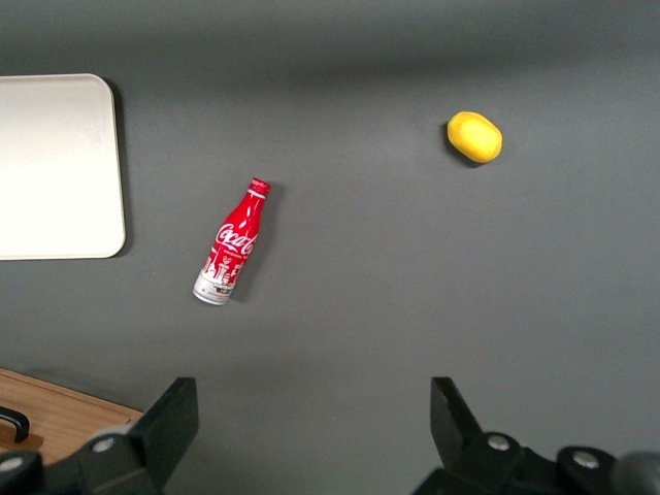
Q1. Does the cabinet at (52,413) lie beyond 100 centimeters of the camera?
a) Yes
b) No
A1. b

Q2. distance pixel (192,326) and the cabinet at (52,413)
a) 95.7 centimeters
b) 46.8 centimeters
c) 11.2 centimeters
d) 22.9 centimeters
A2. d

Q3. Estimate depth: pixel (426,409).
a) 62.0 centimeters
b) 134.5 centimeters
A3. a

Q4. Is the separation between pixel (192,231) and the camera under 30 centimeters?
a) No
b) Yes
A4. a

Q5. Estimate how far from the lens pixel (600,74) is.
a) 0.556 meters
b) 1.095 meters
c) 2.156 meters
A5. a

